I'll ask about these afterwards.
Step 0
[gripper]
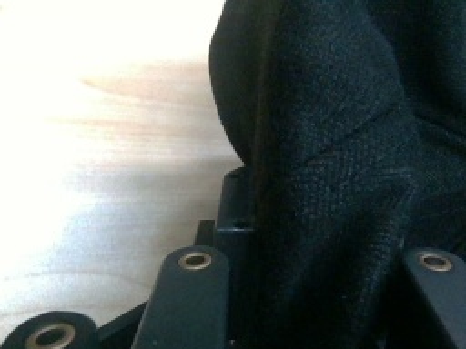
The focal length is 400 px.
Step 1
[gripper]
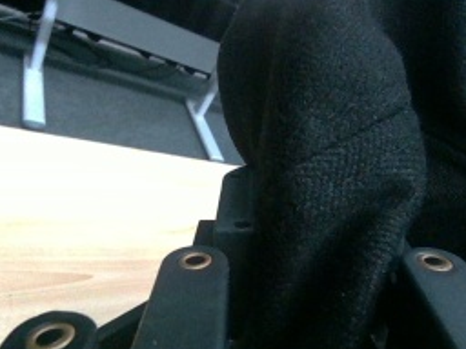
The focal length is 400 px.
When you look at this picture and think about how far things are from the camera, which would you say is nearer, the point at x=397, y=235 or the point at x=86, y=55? the point at x=397, y=235
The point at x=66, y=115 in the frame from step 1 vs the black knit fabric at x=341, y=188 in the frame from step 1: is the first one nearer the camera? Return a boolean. false
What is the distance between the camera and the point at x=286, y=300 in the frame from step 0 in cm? about 7.5 centimetres
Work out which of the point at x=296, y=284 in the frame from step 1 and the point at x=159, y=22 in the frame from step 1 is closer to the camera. the point at x=296, y=284 in the frame from step 1
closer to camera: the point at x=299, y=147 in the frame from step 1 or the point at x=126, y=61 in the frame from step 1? the point at x=299, y=147 in the frame from step 1
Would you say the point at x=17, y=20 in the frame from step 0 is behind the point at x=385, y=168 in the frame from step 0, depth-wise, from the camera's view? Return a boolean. true
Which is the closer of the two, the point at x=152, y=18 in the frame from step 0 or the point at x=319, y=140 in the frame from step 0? the point at x=319, y=140 in the frame from step 0
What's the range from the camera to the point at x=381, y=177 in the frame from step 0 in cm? about 7.6 centimetres
